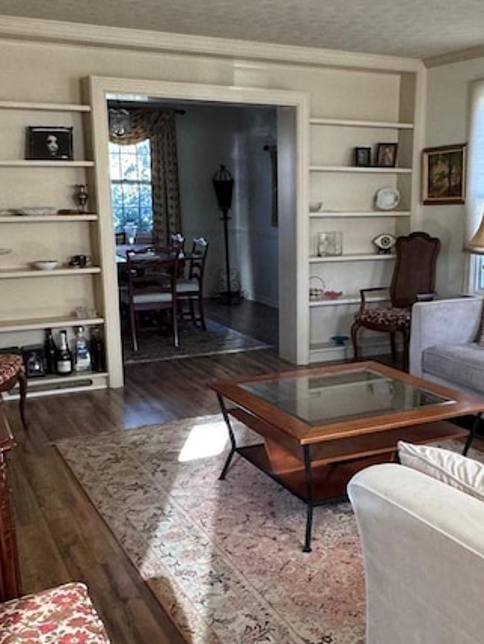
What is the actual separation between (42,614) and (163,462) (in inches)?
88.9

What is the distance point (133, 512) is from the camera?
3326 mm

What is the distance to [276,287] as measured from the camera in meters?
8.92

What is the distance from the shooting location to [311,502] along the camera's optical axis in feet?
9.44

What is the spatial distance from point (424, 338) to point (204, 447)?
5.18 feet

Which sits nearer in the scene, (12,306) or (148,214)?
(12,306)

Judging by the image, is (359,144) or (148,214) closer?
(359,144)

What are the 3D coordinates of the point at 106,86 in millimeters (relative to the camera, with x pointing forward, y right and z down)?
(5195, -928, -1633)

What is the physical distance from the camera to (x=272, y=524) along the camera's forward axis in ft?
10.3

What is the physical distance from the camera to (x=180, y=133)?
9270mm

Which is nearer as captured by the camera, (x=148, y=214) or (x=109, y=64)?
(x=109, y=64)

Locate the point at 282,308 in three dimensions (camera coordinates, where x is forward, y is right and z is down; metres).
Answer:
(6.35, 0.37, -0.11)

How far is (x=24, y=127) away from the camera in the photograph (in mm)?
5308

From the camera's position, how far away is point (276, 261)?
28.7 feet

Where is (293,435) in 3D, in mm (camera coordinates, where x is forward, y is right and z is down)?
(2879, 212, 462)

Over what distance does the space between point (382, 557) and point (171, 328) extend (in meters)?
6.05

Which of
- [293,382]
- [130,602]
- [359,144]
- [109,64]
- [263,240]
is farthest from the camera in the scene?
[263,240]

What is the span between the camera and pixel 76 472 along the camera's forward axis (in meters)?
3.83

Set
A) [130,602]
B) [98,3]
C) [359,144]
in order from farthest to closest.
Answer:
[359,144], [98,3], [130,602]

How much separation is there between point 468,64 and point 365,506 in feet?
15.9

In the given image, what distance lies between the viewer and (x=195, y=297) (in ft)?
25.6

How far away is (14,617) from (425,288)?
4.93 m

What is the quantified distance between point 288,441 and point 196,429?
4.60 ft
